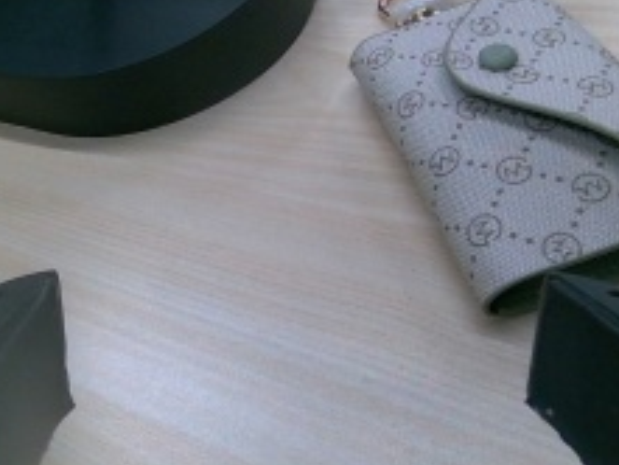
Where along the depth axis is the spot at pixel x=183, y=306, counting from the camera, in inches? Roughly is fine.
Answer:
about 7 in
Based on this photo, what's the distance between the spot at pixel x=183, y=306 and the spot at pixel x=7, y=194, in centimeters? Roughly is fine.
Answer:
about 10 cm
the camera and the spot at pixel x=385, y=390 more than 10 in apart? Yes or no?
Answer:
no
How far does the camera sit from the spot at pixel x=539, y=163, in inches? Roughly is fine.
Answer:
about 6 in
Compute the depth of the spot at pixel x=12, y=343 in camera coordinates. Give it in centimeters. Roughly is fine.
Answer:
about 8 cm
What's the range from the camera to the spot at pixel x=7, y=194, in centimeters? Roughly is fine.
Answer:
about 22 cm
